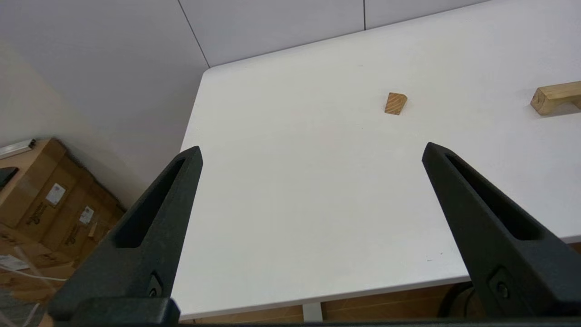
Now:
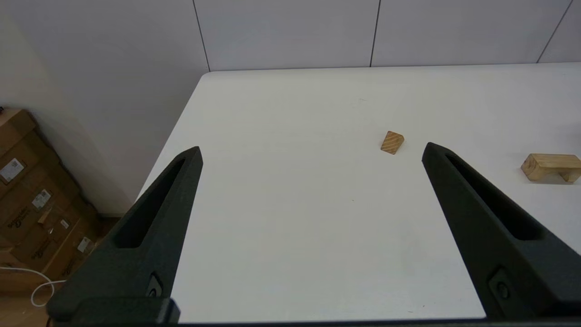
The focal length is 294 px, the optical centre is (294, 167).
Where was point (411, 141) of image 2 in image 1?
[414, 99]
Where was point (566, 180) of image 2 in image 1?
[579, 107]
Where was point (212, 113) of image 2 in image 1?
[218, 108]
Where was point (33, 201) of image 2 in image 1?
[80, 219]
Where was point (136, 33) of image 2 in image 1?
[133, 46]
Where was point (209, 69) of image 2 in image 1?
[208, 65]
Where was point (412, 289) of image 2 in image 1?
[429, 240]
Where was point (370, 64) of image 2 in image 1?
[365, 27]
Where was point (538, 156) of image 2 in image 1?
[546, 89]
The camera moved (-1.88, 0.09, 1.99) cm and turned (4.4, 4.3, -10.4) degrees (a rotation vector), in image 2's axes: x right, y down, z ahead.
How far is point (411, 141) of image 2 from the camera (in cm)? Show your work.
Match in image 1: (414, 99)
Lens distortion: small
With the camera's turn undone = (414, 99) rotated by (-4.4, -4.3, 10.4) degrees = (396, 144)
Parallax in x = 396 - 411 = -15 px
Pixels from centre = 396 - 294 = 102 px
Depth = (focal length * move right - pixels from centre * move ahead) / parallax = (294 * (-1.88) - 102 * 1.99) / (-15) = (-552.72 - 202.98) / (-15) = -755.7 / (-15) = 50.4 cm
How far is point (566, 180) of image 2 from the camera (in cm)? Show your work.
Match in image 1: (579, 107)
Lens distortion: small
With the camera's turn undone = (579, 107) rotated by (-4.4, -4.3, 10.4) degrees = (541, 180)
Parallax in x = 541 - 566 = -25 px
Pixels from centre = 541 - 294 = 247 px
Depth = (focal length * move right - pixels from centre * move ahead) / parallax = (294 * (-1.88) - 247 * 1.99) / (-25) = (-552.72 - 491.53) / (-25) = -1044.25 / (-25) = 41.8 cm
